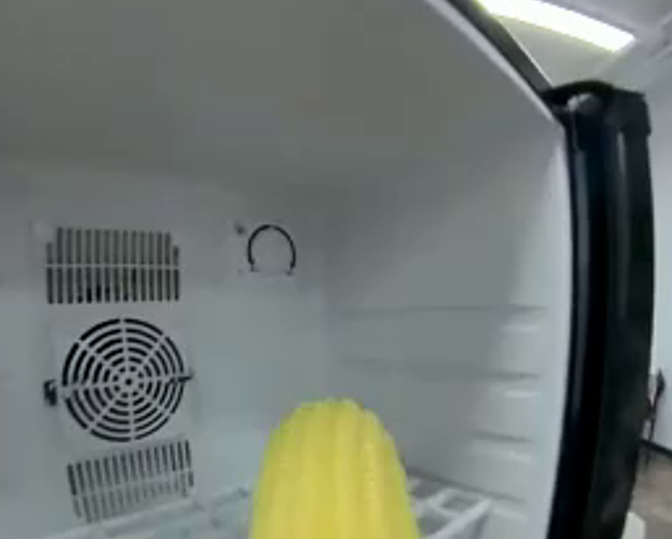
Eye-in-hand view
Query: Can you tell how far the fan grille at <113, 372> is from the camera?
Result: 23.3 cm
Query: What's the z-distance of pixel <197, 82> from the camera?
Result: 18.1 cm
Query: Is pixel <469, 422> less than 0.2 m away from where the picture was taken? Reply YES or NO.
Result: NO
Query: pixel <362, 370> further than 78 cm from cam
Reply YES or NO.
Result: NO
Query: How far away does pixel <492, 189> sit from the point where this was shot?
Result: 25.3 cm
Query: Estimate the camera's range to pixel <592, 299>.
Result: 21.5 cm
